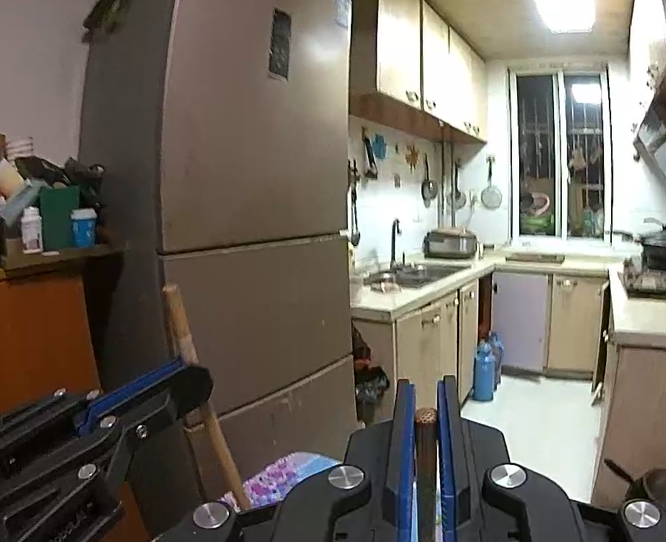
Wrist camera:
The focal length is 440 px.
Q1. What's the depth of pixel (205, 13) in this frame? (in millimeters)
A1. 769 millimeters.

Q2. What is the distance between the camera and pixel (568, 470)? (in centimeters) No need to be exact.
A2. 162 centimeters.

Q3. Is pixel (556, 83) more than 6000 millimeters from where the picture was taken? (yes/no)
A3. No.

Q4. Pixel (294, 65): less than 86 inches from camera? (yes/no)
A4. Yes.

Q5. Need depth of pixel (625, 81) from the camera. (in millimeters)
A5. 2468 millimeters.

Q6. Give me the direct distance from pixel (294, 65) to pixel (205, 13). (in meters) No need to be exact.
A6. 0.28 meters.

